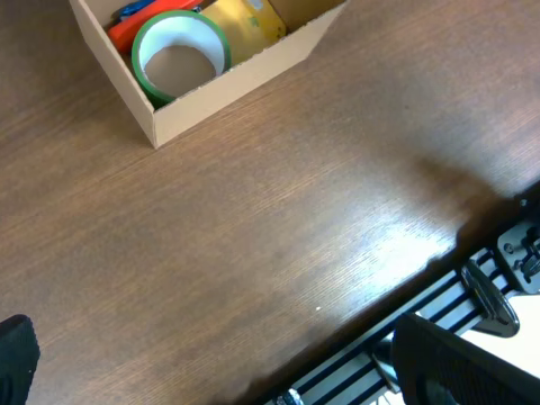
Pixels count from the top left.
jaw tip to the green tape roll distance = 32.1 cm
jaw tips to the red marker forward along the tool axis = 30.5 cm
the red marker up/down from approach axis (gripper frame) = 6.5 cm up
the red marker left/right from fingers = 9.1 cm to the left
